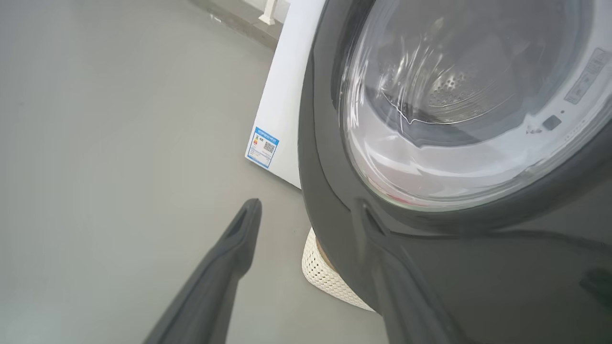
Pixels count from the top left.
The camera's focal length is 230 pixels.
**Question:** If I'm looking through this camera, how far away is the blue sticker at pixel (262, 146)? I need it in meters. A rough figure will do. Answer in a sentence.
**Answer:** The blue sticker at pixel (262, 146) lies at roughly 0.64 meters from the camera.

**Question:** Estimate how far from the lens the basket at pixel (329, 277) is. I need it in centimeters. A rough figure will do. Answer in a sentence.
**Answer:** The basket at pixel (329, 277) lies at roughly 46 centimeters from the camera.

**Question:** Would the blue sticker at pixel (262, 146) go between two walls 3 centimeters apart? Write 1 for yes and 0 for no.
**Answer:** 0

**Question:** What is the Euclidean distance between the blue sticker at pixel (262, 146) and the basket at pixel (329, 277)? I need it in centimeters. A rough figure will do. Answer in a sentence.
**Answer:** The basket at pixel (329, 277) lies at a distance from the blue sticker at pixel (262, 146) of about 37 centimeters.

